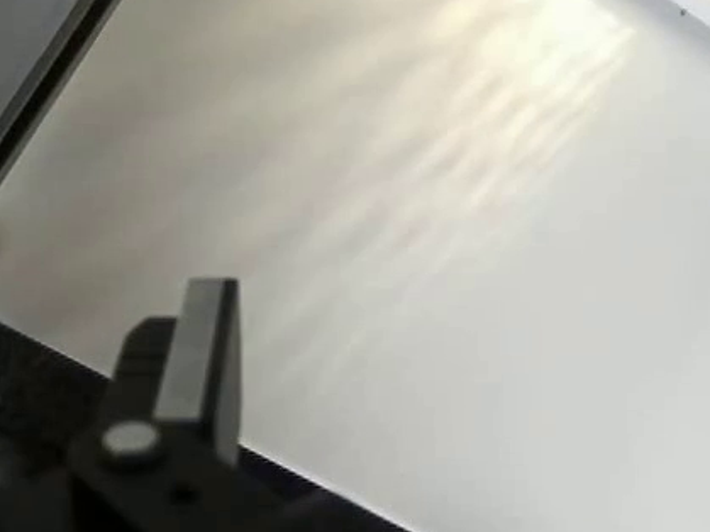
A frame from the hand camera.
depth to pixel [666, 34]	60.3 centimetres.
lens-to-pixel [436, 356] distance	57.6 centimetres.
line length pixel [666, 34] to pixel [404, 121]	15.2 centimetres.
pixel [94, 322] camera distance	53.1 centimetres.
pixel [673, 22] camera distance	60.4 centimetres.
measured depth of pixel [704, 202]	61.3 centimetres.
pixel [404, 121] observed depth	56.6 centimetres.
